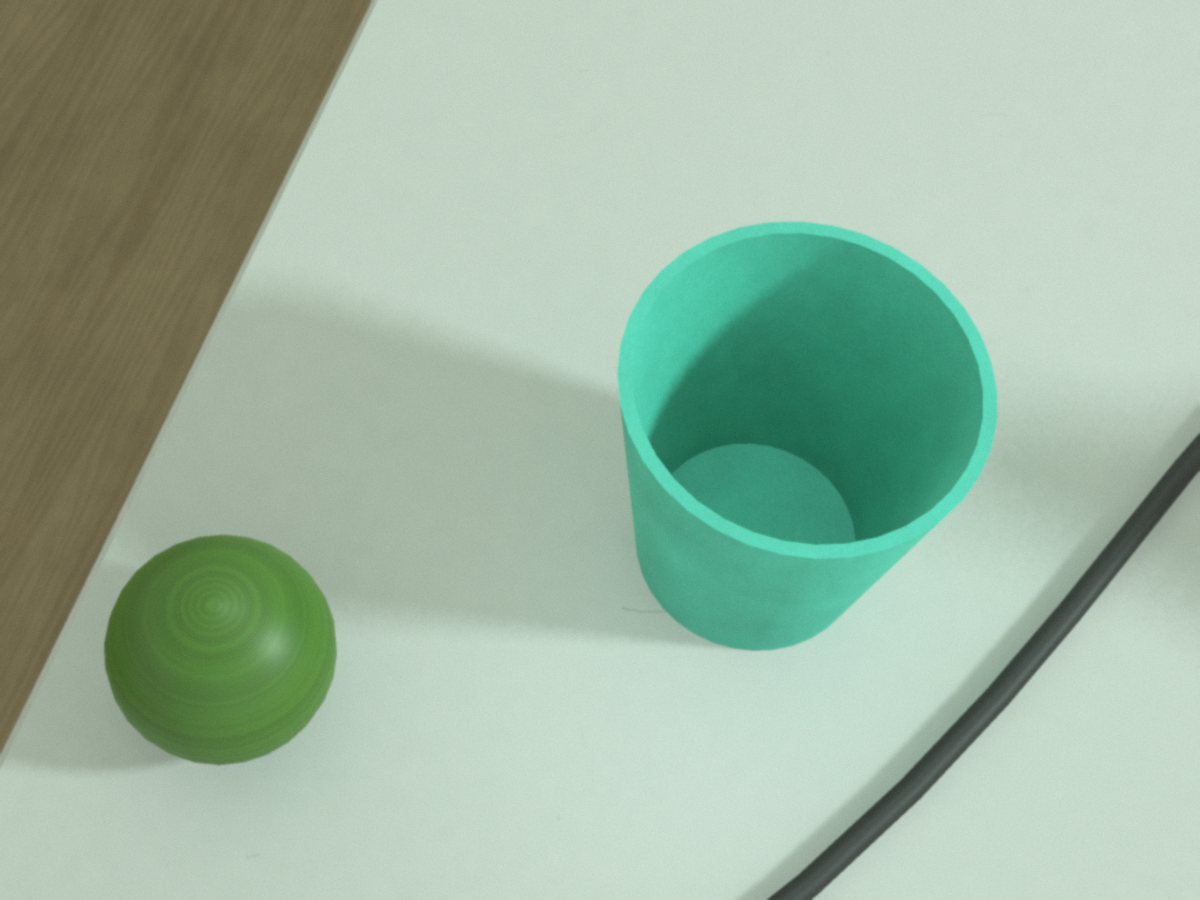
- Is the ball seen at (220,649) more remote from the camera than the cup seen at (794,425)? (yes/no)
= no
- Is the spot at (790,280) more remote from the camera than the spot at (115,502)? (yes/no)
= no
- Is the spot at (1112,559) more remote from the camera than the spot at (204,581)? (yes/no)
= yes
- So how far away from us is the spot at (731,617) in this picture, in m? No need to be exact.
= 0.47
- Given 0.2 m, is the spot at (210,683) nearer the camera than that? (yes/no)
= no
- Depth estimate for the spot at (926,429), please. Give it in m. No need to be exact.
= 0.46
- How far does the spot at (1112,559) sit from the cup seen at (794,425), in m? No need to be exact.
= 0.08
